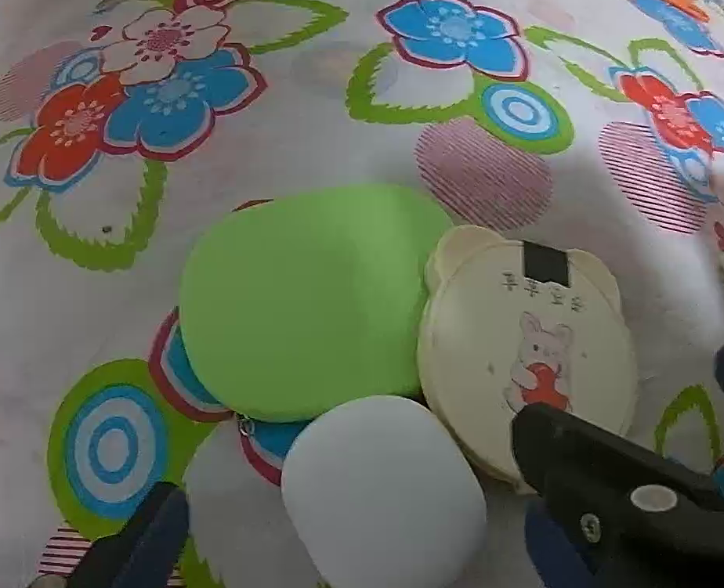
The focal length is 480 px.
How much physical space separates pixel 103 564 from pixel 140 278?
10.2 centimetres

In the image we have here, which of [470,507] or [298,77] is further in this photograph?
[298,77]

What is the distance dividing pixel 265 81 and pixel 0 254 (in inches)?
5.26

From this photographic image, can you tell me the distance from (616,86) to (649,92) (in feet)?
0.081

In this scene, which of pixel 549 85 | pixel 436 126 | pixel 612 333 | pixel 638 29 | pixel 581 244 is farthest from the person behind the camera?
pixel 638 29

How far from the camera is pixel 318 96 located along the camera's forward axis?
192 millimetres

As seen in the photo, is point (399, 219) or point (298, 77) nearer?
point (399, 219)

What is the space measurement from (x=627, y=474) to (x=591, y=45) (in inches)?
10.14

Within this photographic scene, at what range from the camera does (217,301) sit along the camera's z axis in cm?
14.2

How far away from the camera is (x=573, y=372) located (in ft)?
0.430

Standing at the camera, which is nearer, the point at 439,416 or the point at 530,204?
the point at 439,416

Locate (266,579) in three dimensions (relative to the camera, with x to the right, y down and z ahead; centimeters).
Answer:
(-2.6, 7.7, 11.3)

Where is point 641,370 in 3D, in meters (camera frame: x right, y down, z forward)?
(0.098, 0.024, 0.146)

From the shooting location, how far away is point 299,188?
0.169 meters

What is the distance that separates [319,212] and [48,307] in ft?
0.334

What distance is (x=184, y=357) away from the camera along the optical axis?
0.458ft

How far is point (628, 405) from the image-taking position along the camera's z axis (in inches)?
5.20

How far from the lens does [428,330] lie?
0.129 m

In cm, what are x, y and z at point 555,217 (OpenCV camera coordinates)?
(7.3, -3.1, 17.1)

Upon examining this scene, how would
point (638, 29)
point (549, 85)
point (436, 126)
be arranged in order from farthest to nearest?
1. point (638, 29)
2. point (549, 85)
3. point (436, 126)

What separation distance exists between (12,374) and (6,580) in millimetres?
71

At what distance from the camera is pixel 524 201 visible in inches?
6.82

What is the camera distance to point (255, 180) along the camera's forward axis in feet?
0.558
